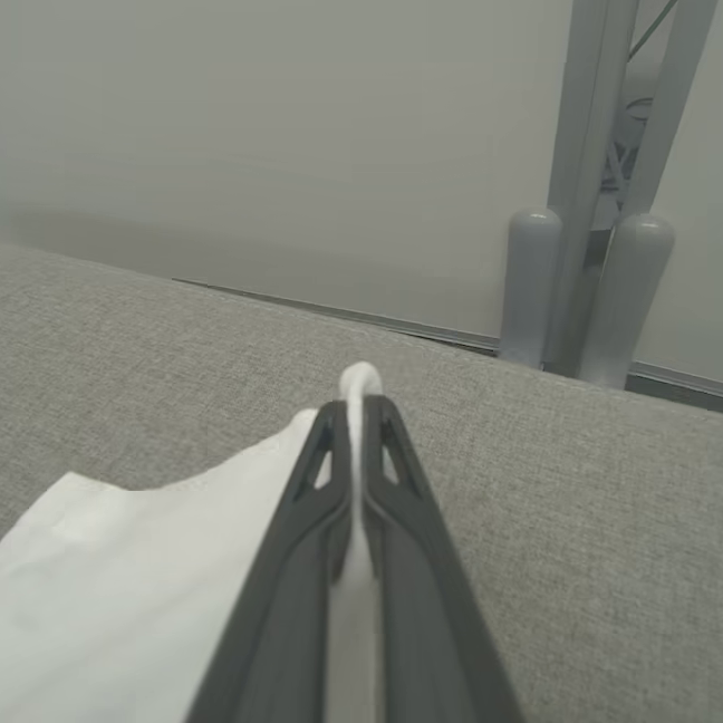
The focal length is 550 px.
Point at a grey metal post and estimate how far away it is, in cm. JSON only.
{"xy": [640, 247], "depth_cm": 38.8}
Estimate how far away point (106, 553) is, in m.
0.150
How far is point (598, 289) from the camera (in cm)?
42.8
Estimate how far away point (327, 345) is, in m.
0.204
